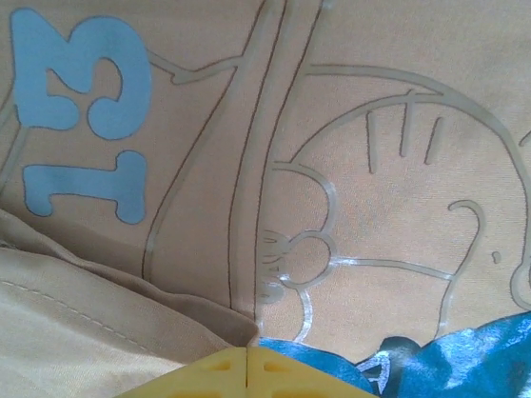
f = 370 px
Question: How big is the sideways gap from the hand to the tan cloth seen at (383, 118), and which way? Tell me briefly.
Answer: Should be 3.2 cm right.

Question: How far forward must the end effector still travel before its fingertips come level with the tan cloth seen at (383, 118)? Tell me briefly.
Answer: About 2.1 cm along the axis.

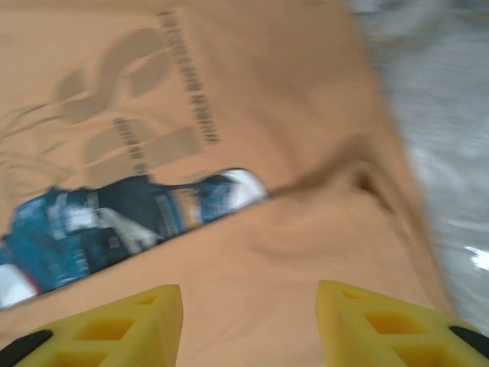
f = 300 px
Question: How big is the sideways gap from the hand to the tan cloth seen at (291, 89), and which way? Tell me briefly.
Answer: Should be 2.5 cm right.

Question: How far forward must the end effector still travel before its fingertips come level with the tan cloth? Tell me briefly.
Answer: About 10.3 cm along the axis.

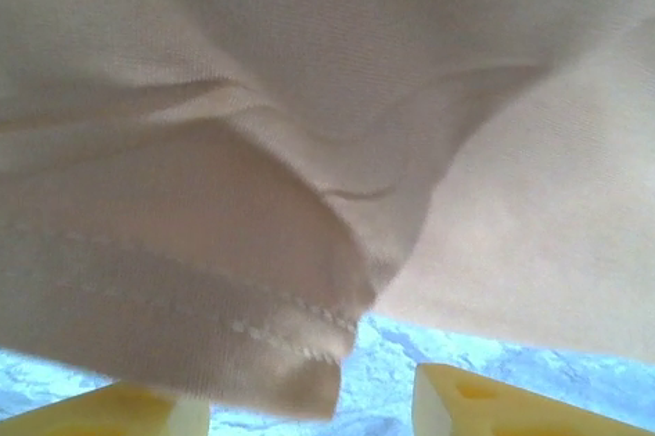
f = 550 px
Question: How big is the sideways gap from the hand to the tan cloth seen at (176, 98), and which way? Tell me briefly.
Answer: Should be 2.1 cm left.

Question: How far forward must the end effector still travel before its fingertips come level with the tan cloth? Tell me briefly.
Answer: About 1.4 cm along the axis.

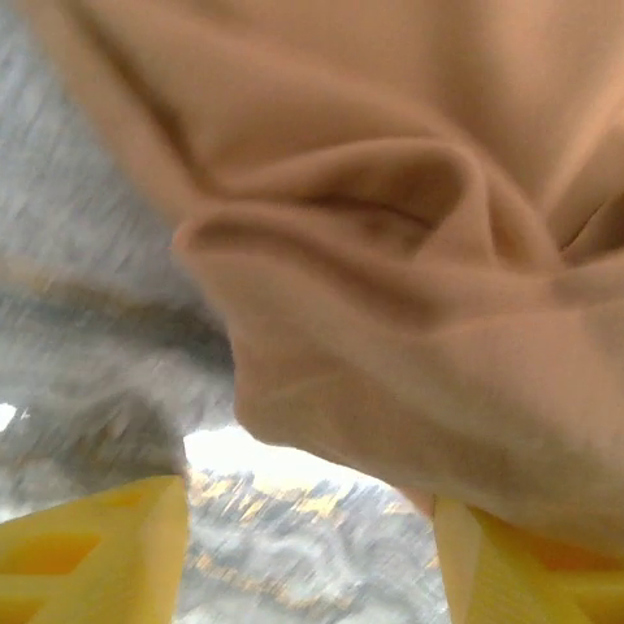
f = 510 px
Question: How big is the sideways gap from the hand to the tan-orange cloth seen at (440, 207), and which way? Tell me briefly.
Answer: Should be 2.0 cm right.

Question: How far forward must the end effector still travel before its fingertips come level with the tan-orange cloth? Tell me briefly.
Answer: About 1.1 cm along the axis.

